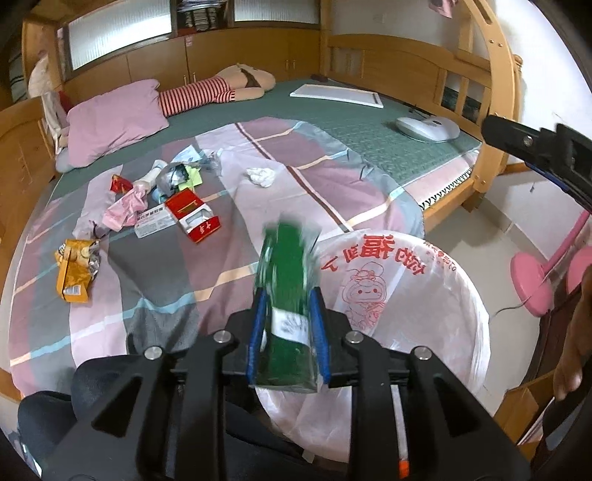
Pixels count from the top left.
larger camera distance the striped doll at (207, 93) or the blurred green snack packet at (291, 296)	The striped doll.
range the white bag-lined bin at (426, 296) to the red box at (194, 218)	382 millimetres.
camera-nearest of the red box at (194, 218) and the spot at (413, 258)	The spot at (413, 258).
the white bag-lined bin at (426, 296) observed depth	283 millimetres.
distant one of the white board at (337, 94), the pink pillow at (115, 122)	The white board.
